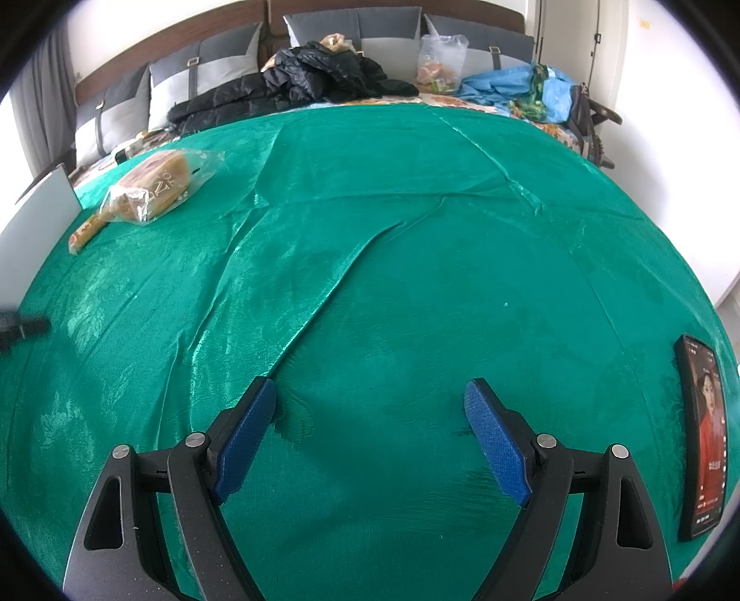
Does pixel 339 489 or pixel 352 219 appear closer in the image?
pixel 339 489

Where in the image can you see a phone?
(703, 434)

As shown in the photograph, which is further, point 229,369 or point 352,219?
point 352,219

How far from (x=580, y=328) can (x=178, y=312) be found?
0.785 feet

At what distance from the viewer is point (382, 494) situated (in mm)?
92

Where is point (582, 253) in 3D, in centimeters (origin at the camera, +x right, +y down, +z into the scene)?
(16.8, -4.1, 17.3)

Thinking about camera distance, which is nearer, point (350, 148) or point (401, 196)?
point (401, 196)

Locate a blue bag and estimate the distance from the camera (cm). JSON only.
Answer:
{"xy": [514, 88], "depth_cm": 85.1}

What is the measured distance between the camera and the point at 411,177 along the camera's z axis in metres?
0.23

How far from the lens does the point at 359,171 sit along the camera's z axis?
0.24m

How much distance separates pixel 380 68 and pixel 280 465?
118.5 centimetres

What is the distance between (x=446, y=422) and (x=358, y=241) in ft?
0.39

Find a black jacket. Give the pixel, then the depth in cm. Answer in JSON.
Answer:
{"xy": [296, 82], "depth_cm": 66.4}

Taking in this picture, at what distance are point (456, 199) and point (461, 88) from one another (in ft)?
3.50

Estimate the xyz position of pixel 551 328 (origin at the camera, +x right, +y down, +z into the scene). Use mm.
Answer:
(103, 12, 135)

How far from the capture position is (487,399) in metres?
0.09

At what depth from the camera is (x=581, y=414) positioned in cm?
10.4

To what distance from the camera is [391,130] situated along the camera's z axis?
31.9 centimetres

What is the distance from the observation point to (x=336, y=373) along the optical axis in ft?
0.41

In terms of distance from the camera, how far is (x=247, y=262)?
168 millimetres
